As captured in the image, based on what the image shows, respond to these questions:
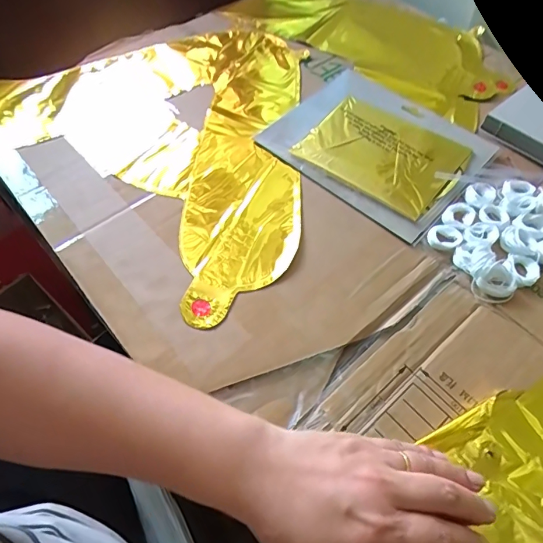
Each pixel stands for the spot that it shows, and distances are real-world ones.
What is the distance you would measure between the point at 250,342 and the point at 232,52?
420 mm

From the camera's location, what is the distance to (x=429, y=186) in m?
0.429

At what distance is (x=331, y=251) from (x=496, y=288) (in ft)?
0.453

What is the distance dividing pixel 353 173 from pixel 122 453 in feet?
1.049

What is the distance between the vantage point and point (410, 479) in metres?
0.248

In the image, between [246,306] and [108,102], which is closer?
[246,306]

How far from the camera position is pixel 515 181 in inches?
17.17

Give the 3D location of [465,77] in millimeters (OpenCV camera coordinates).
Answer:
(239, -239, 547)

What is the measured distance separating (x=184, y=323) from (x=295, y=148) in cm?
21.8

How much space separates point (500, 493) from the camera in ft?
0.941

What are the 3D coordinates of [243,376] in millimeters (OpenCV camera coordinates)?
(-21, 78, 328)

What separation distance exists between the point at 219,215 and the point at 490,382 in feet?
0.864

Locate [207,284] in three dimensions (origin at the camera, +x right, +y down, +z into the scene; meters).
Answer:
(-0.053, 0.011, 0.368)

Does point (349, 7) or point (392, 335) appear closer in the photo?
point (392, 335)

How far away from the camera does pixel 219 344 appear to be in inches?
13.41

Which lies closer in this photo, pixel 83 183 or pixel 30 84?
pixel 83 183

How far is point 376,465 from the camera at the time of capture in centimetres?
25.0

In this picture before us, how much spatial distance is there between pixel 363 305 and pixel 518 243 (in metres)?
0.151

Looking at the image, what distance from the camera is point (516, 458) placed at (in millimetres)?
297

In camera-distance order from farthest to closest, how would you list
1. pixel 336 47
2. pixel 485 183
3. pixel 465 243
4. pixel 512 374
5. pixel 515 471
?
pixel 336 47 → pixel 485 183 → pixel 465 243 → pixel 512 374 → pixel 515 471

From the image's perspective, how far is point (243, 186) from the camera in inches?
17.07

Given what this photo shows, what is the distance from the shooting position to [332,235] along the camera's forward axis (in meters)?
0.401

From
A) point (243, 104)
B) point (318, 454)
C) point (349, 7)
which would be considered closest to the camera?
point (318, 454)
